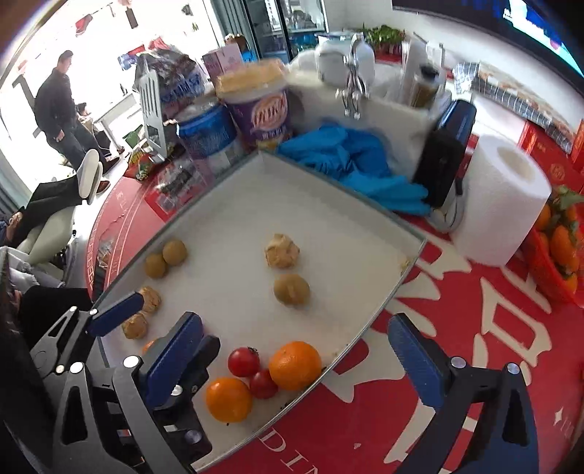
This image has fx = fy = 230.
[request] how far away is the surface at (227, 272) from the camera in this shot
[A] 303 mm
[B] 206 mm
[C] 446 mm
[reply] B
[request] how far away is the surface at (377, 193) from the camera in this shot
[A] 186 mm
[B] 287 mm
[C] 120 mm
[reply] A
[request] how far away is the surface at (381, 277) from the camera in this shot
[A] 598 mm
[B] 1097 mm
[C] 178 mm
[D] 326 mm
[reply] C
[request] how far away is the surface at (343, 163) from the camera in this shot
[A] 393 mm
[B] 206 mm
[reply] B
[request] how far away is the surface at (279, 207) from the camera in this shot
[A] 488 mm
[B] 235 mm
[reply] B
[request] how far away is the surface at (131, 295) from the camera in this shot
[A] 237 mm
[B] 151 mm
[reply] B
